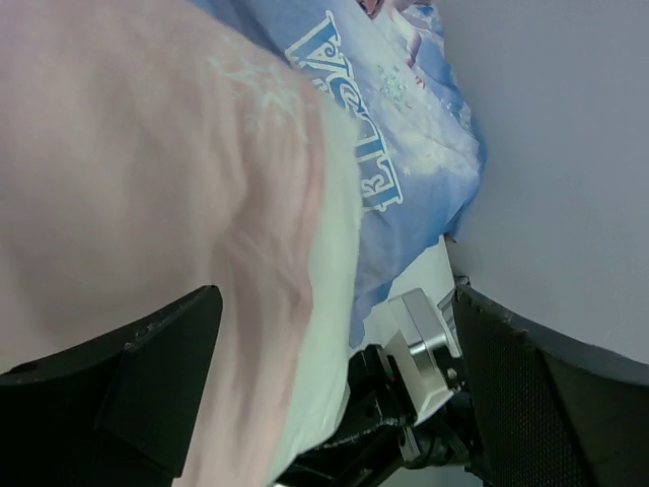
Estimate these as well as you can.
I'd like the distance from the camera to the pink fabric @ (x=163, y=151). Tell me briefly. Answer: Somewhere near 205mm.
What left-right shift would put the TCP in line with the pink fabric @ (x=163, y=151)? Answer in a sentence. Answer: That's 88mm to the left.
